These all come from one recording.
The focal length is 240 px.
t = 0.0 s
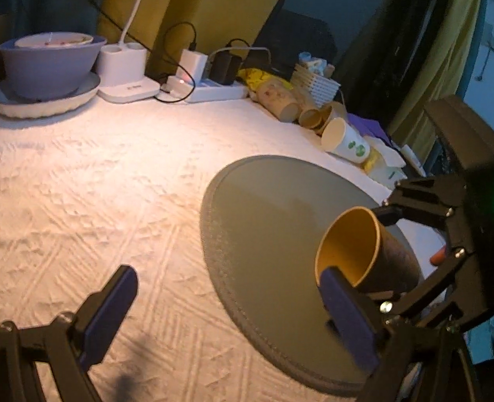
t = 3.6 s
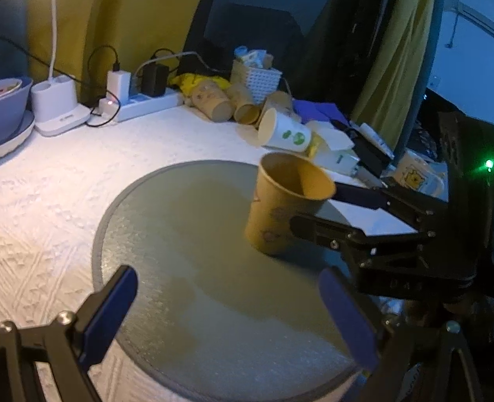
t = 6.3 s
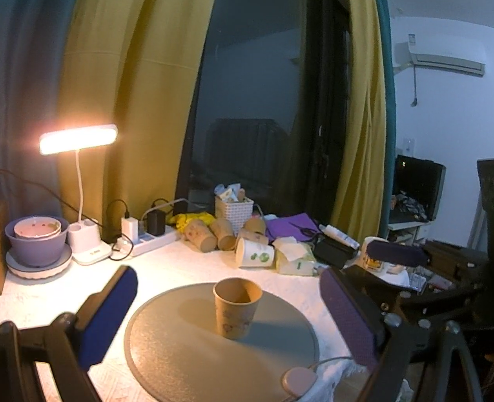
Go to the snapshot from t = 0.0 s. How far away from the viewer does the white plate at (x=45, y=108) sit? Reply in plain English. I'd estimate 7.5 in.
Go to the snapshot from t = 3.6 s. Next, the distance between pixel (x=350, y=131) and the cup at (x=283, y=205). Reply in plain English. It comes to 19.9 in.
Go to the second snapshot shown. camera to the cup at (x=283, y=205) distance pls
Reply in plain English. Roughly 7.5 in from the viewpoint.
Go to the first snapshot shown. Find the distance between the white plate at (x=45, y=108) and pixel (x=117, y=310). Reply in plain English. It comes to 10.2 in.
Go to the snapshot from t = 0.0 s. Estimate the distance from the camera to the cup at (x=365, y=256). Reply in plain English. Around 7.9 in.
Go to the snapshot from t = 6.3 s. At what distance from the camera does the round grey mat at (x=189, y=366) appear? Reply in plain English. Depth: 10.5 in.
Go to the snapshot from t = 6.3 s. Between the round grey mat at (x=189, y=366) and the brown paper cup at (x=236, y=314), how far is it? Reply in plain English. Around 4.1 in.
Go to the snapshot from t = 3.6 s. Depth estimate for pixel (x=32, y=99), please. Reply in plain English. That's 9.8 in.
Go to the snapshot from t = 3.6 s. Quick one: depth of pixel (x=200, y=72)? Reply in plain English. Its depth is about 21.5 in.
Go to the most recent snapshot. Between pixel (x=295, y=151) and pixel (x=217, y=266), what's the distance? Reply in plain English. Around 38.3 in, point to point.
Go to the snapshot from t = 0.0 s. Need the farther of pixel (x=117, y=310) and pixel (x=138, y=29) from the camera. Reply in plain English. pixel (x=138, y=29)
